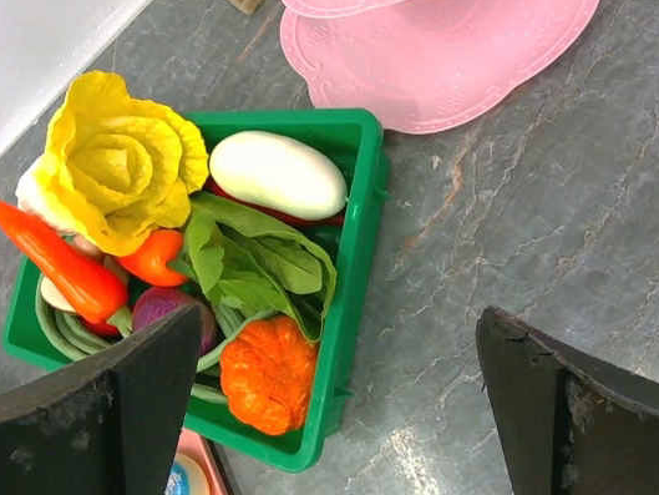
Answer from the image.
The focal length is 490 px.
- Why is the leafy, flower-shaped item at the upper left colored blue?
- It is not blue; the leafy, flower-shaped item at the upper left is yellow.
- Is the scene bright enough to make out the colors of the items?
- Yes, the scene is well lit and the colors are easy to make out.
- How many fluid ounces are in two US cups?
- There are 16 US fluid ounces in two US cups.
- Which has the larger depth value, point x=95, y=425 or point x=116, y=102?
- point x=116, y=102
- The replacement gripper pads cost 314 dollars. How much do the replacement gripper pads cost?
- The replacement gripper pads cost 314 dollars.
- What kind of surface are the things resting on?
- They are resting on a grey, marble-patterned surface with pale and brownish veins.
